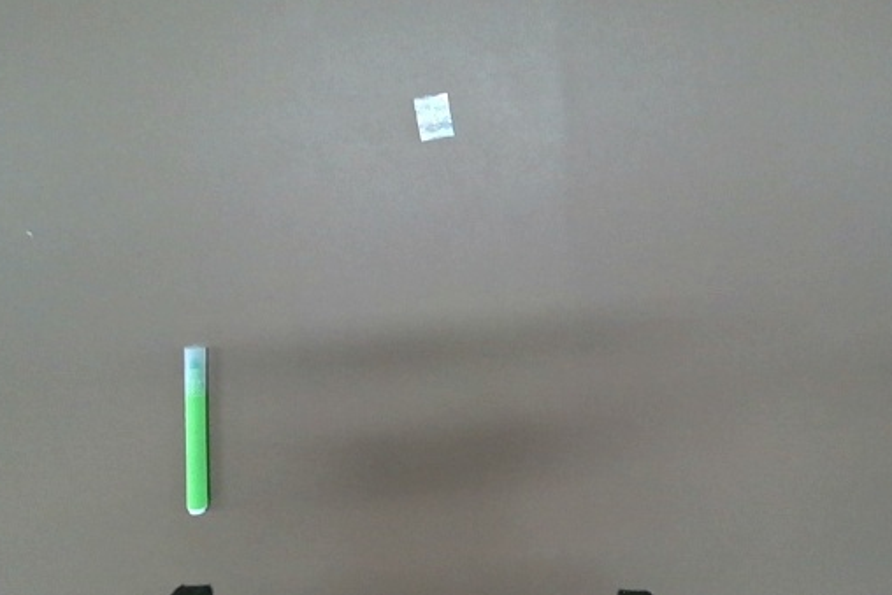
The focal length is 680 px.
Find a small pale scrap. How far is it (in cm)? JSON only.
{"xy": [432, 107], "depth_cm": 47.8}
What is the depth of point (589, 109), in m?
0.48
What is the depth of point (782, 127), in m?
0.48
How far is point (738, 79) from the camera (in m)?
0.48
